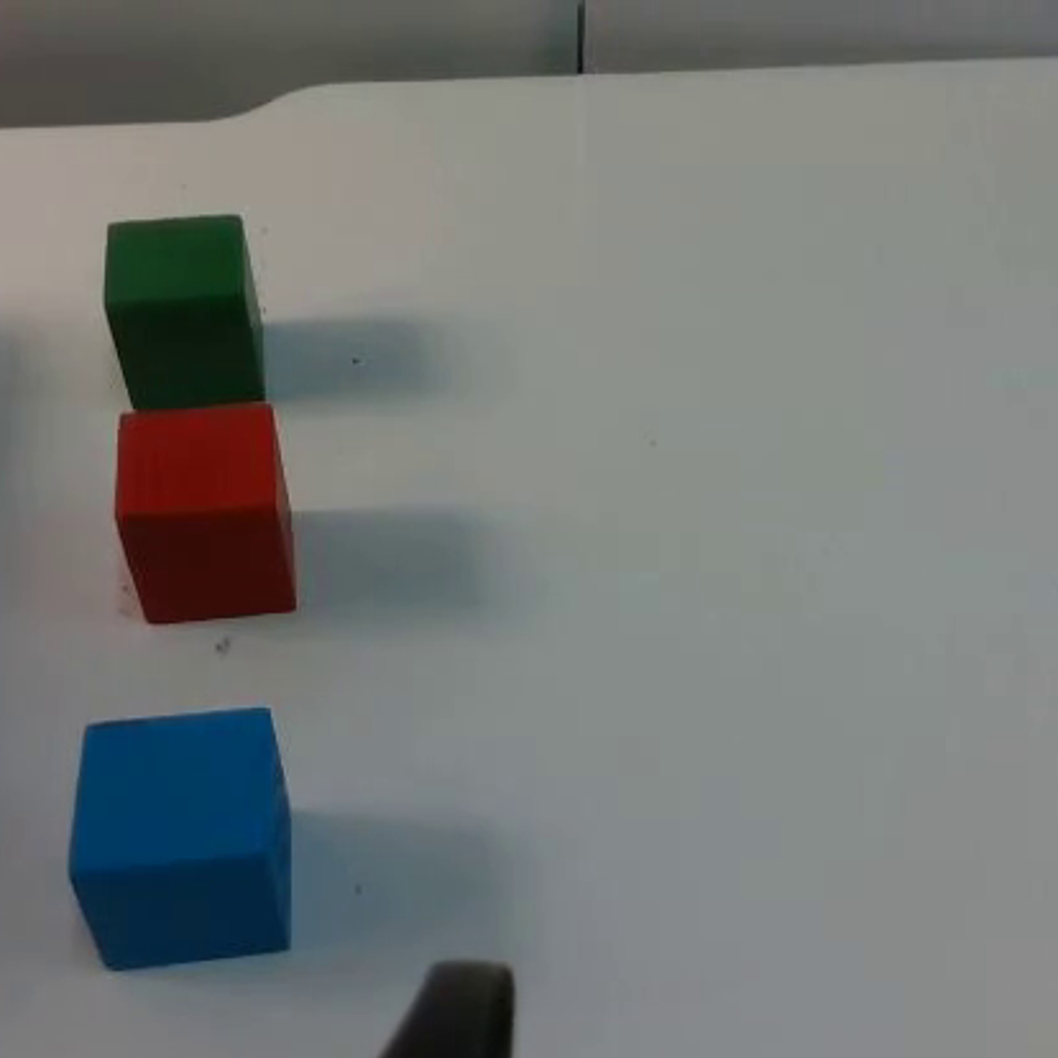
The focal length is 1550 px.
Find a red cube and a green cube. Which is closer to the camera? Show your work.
Red cube: pixel (208, 507), depth ≈ 48.3 cm
Green cube: pixel (182, 307), depth ≈ 55.0 cm
Compare the depths: 48.3 < 55.0
Answer: red cube
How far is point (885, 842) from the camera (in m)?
0.46
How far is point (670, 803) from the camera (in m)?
0.47
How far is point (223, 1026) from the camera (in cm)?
42.1
